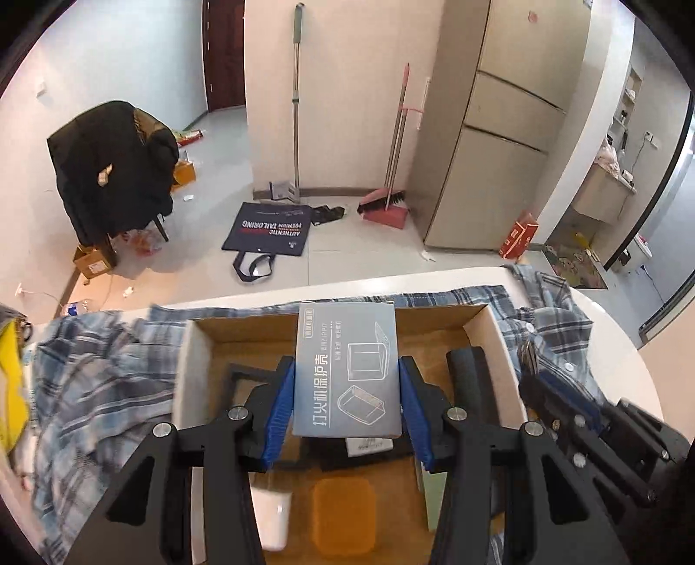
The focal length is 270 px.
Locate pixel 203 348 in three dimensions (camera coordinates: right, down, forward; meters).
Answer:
(-0.110, 0.042, 0.180)

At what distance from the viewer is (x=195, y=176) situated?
1.712 meters

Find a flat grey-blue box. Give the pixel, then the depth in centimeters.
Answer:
(346,370), 10.9 centimeters

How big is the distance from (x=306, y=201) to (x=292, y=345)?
4.746 feet

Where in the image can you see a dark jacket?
(113, 170)

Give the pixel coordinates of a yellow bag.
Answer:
[11, 386]

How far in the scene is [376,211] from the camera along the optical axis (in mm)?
1417

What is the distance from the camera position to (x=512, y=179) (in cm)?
100.8

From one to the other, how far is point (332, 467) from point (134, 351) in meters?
0.191

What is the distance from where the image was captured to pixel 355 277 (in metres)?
1.220

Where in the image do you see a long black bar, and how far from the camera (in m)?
[467, 373], 0.186 m

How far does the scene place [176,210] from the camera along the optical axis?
145.1 centimetres

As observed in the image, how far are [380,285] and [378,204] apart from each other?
1.252 metres

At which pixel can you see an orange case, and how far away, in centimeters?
(345, 514), 12.7 centimeters

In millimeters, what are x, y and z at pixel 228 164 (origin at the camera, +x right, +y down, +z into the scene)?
(-958, -1036, 1821)

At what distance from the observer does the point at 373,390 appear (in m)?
0.106

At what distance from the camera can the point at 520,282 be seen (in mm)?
290

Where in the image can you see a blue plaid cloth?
[100, 383]

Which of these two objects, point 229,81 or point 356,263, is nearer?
point 356,263

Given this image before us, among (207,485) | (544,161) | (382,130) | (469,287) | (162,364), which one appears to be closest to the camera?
(207,485)

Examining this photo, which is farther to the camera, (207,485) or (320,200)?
(320,200)

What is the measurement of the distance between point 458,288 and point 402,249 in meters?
1.120

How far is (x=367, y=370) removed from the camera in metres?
0.110
